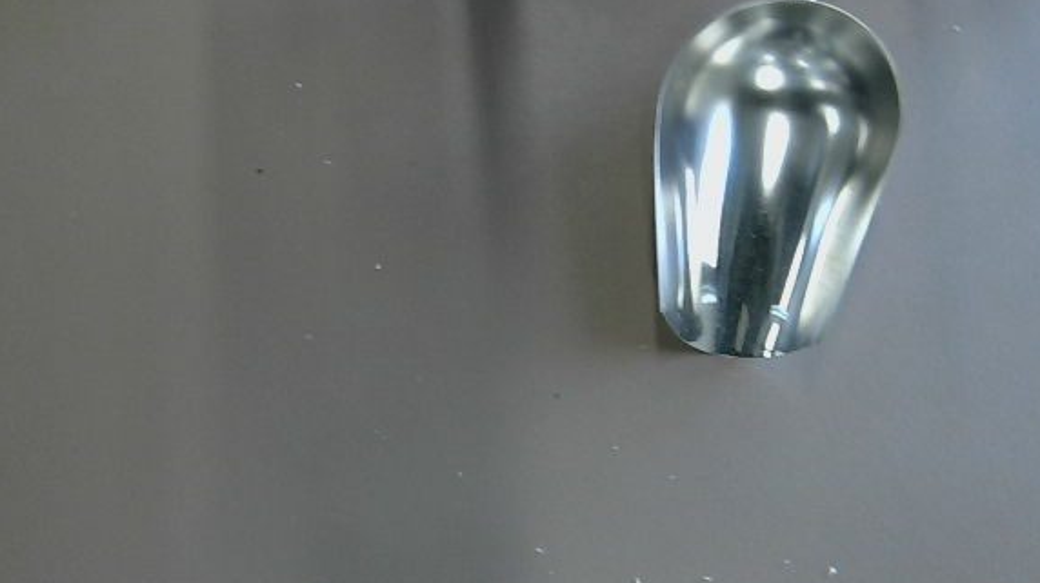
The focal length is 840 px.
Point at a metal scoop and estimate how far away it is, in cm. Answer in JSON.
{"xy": [779, 98], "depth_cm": 35.2}
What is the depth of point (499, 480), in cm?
35.9
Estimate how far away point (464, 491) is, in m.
0.36
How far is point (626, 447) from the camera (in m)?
0.36
